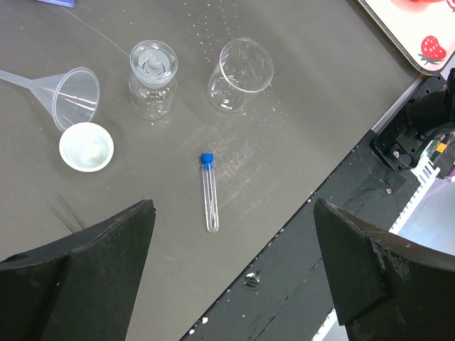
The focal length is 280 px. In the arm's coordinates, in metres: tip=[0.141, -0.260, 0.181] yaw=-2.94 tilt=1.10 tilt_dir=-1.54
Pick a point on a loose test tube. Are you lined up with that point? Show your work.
Loose test tube: at (209, 196)
Where the gripper would land if lowered straight down: (187, 217)
Offset right in the picture ≈ 0.024 m
Offset up in the picture ≈ 0.024 m
Picture right, in the arm's axes = (cos(yaw), sin(yaw)) = (cos(-2.94), sin(-2.94)) = (-0.980, -0.200)
Picture up, in the arm's axes = (-sin(yaw), cos(yaw)) = (0.200, -0.980)
Move = offset right × picture right + offset up × picture up = 0.024 × (-0.980, -0.200) + 0.024 × (0.200, -0.980) = (-0.019, -0.028) m
Target = tip + move = (0.141, -0.260) + (-0.019, -0.028) = (0.122, -0.288) m
Distance to move = √((-0.019)² + (-0.028)²) = 0.034 m
Lined up (within 0.02 m)? 0.034 ≥ 0.02, so no
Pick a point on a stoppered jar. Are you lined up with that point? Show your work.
Stoppered jar: at (152, 80)
Where the gripper would land if lowered straight down: (187, 217)
Offset right in the picture ≈ -0.045 m
Offset up in the picture ≈ 0.108 m
Picture right, in the arm's axes = (cos(yaw), sin(yaw)) = (cos(-2.94), sin(-2.94)) = (-0.980, -0.200)
Picture up, in the arm's axes = (-sin(yaw), cos(yaw)) = (0.200, -0.980)
Move = offset right × picture right + offset up × picture up = -0.045 × (-0.980, -0.200) + 0.108 × (0.200, -0.980) = (0.066, -0.097) m
Target = tip + move = (0.141, -0.260) + (0.066, -0.097) = (0.207, -0.357) m
Distance to move = √(0.066² + (-0.097)²) = 0.117 m
Lined up (within 0.02 m)? 0.117 ≥ 0.02, so no
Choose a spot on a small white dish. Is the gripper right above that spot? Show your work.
Small white dish: at (86, 146)
Where the gripper would land if lowered straight down: (187, 217)
Offset right in the picture ≈ -0.101 m
Offset up in the picture ≈ 0.064 m
Picture right, in the arm's axes = (cos(yaw), sin(yaw)) = (cos(-2.94), sin(-2.94)) = (-0.980, -0.200)
Picture up, in the arm's axes = (-sin(yaw), cos(yaw)) = (0.200, -0.980)
Move = offset right × picture right + offset up × picture up = -0.101 × (-0.980, -0.200) + 0.064 × (0.200, -0.980) = (0.112, -0.043) m
Target = tip + move = (0.141, -0.260) + (0.112, -0.043) = (0.253, -0.303) m
Distance to move = √(0.112² + (-0.043)²) = 0.120 m
Lined up (within 0.02 m)? 0.120 ≥ 0.02, so no
